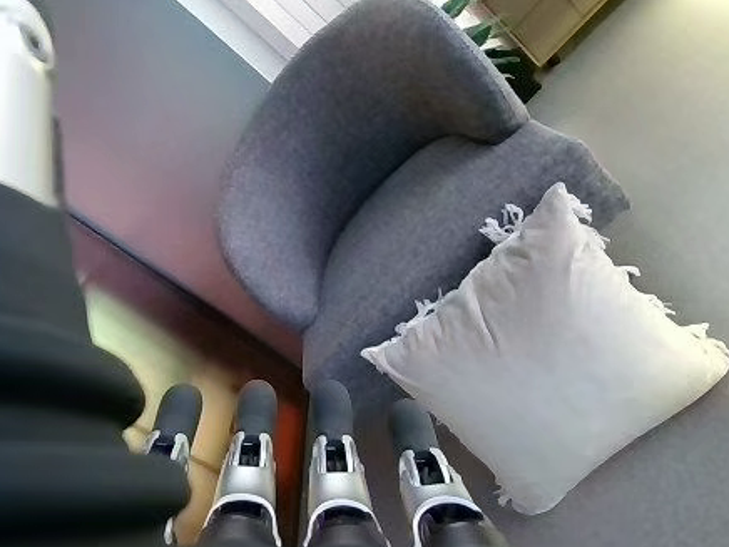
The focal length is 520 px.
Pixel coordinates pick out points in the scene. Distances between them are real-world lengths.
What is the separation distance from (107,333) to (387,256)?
3.040 ft

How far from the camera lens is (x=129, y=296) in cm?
161.9

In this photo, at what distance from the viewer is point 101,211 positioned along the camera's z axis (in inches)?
65.57

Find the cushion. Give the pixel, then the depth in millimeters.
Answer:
(555,350), 819 millimeters

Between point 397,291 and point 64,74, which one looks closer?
point 397,291

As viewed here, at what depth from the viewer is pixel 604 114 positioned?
1664mm

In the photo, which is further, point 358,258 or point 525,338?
point 358,258

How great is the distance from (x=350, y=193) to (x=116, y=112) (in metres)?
0.78

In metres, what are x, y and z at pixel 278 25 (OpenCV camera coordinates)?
(-0.327, -0.915, 1.934)

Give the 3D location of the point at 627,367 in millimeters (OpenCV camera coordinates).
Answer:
(368, 136, 829)

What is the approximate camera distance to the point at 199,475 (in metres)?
1.36

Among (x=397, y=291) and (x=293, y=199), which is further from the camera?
(x=293, y=199)

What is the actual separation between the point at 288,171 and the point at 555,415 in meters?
0.91

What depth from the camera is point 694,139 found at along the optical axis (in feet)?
4.35

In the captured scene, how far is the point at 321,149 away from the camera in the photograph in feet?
4.68

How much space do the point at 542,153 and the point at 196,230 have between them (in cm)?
118.2

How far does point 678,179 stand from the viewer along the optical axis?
1.28 m

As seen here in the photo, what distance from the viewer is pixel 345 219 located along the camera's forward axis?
4.844 feet
